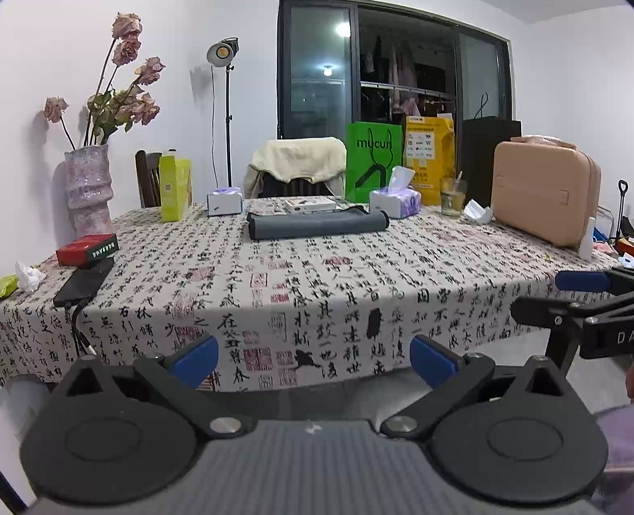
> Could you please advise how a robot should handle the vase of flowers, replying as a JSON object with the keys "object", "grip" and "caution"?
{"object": "vase of flowers", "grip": "hold the body of the vase gently and keep it upright", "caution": "avoid knocking the tall stems or tipping the vase"}
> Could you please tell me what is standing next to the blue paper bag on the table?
The paper bag is green rather than blue, and a yellow bag stands next to it.
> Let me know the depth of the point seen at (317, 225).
about 591 mm
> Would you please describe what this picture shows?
A table draped in a cloth printed with Chinese characters holds various items in a white-walled room, with black gripper arms in the foreground.
